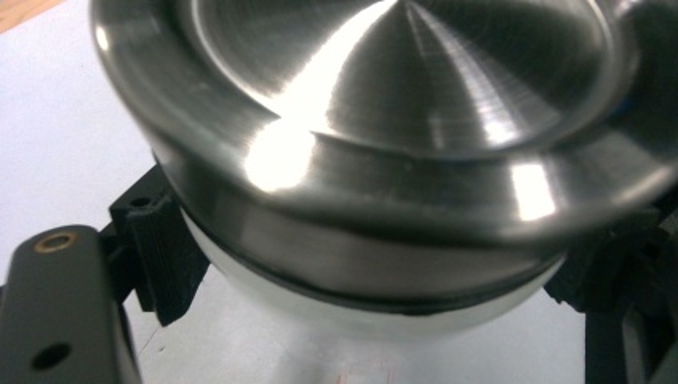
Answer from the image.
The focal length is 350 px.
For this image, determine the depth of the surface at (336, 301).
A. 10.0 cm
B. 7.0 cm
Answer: B. 7.0 cm
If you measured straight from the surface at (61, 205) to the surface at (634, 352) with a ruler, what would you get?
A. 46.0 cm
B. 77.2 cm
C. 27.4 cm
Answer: C. 27.4 cm
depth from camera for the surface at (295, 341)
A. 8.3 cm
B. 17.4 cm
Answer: B. 17.4 cm
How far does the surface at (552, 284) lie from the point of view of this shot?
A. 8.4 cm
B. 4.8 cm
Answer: A. 8.4 cm
